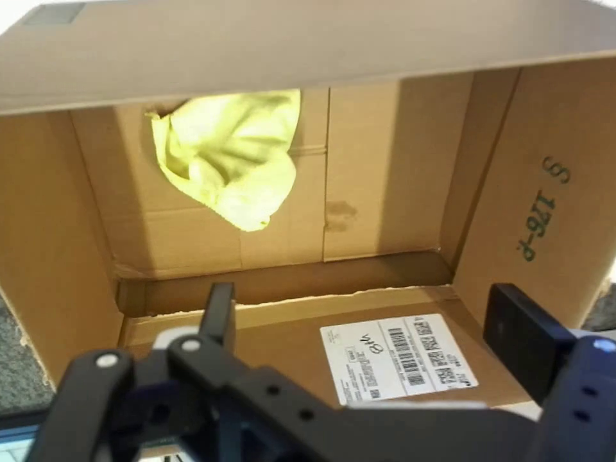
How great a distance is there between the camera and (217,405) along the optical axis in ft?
0.311

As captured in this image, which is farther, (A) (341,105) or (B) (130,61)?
(A) (341,105)

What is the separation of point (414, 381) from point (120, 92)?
0.446 meters

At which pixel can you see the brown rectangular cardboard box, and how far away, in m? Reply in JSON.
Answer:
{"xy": [8, 243], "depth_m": 0.335}

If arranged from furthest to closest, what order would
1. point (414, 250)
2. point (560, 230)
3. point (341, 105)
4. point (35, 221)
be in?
1. point (414, 250)
2. point (341, 105)
3. point (560, 230)
4. point (35, 221)

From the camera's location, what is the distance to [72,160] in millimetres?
474

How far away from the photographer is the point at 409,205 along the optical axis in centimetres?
66.1

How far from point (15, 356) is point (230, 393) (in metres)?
2.241

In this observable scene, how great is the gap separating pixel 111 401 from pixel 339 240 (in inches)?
23.13

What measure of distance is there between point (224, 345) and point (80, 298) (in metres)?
0.395

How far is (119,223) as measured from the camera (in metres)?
0.563

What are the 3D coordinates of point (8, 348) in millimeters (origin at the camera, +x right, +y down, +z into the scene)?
(-1243, 486, 1866)

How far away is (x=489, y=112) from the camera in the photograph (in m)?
0.544

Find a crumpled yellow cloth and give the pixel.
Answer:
[229, 161]

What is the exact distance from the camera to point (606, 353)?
118mm

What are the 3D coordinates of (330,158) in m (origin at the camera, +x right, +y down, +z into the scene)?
(0.027, -0.090, 0.584)

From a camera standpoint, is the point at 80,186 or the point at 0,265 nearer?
the point at 0,265

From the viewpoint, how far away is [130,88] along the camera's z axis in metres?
0.247

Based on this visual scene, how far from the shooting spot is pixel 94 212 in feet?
1.726
